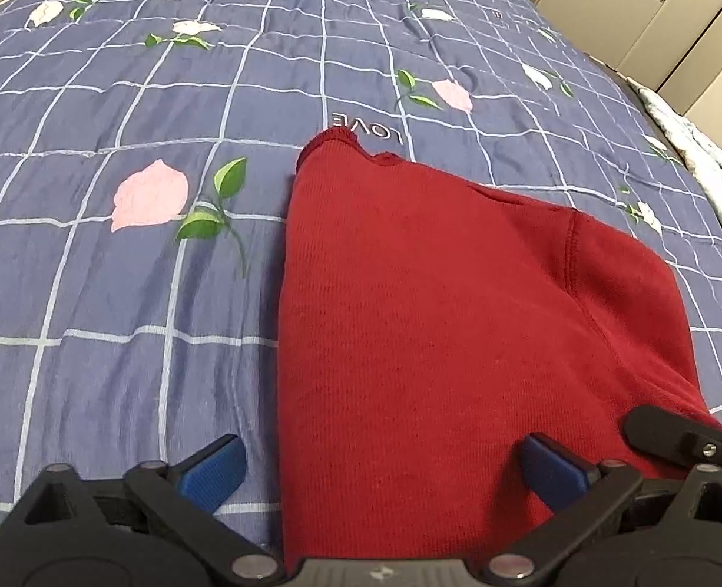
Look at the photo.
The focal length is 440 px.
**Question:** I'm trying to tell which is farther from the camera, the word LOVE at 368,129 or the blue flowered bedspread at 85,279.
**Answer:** The word LOVE

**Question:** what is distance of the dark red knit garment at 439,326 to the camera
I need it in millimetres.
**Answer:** Approx. 160 millimetres

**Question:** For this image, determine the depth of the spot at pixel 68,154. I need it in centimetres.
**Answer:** Approx. 20.8 centimetres

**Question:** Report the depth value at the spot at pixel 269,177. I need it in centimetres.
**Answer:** Approx. 23.5 centimetres

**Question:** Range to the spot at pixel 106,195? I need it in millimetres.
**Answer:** Approx. 199 millimetres

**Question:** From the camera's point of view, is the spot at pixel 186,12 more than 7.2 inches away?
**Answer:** Yes

